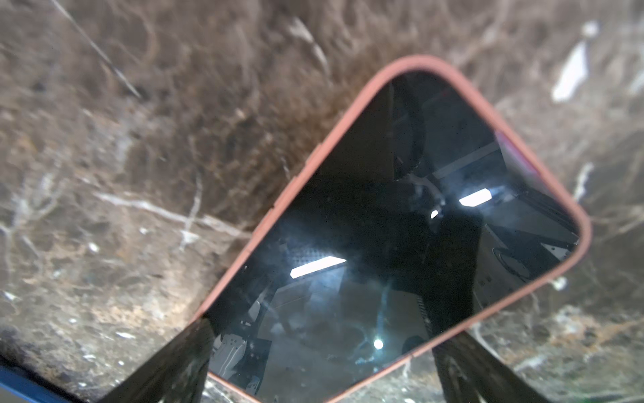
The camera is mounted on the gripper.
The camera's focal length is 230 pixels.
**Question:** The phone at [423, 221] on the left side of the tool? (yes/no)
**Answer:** no

